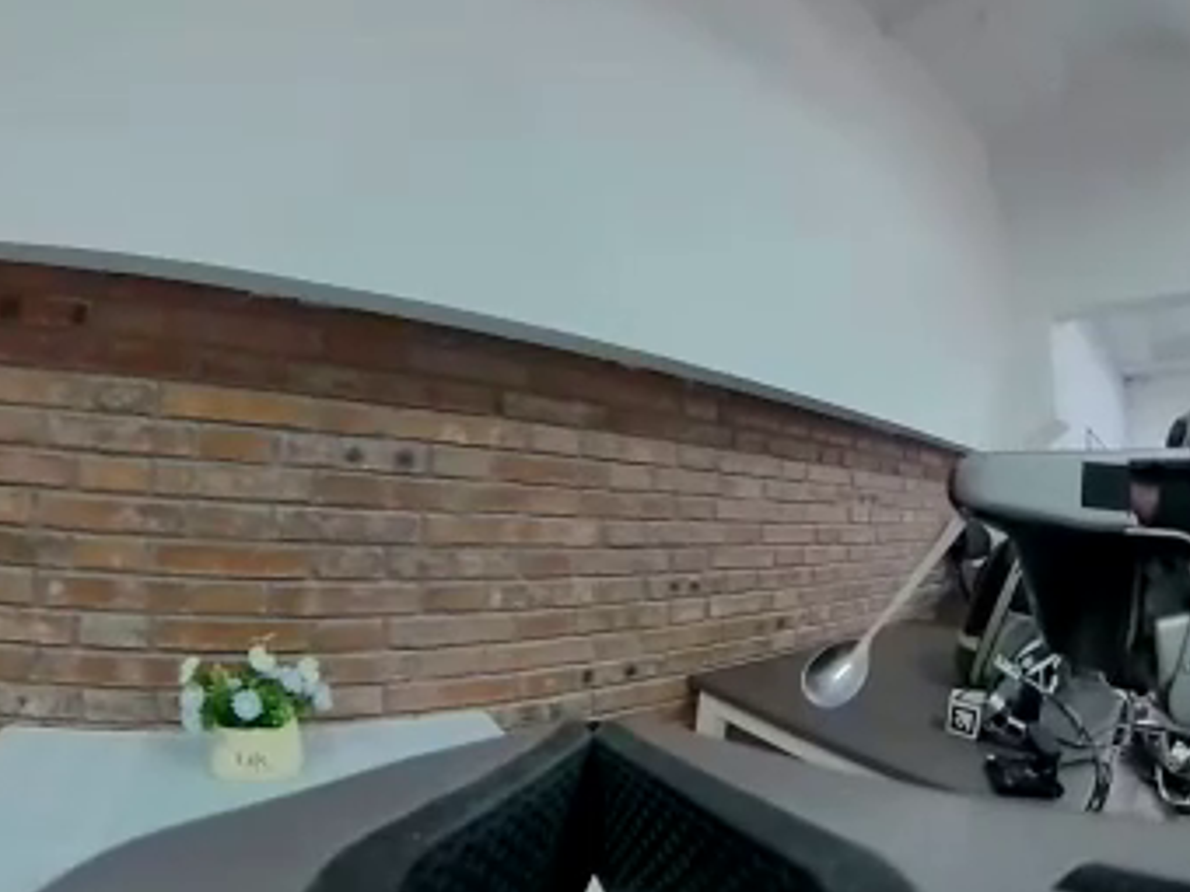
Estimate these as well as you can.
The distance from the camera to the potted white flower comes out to 550 mm.
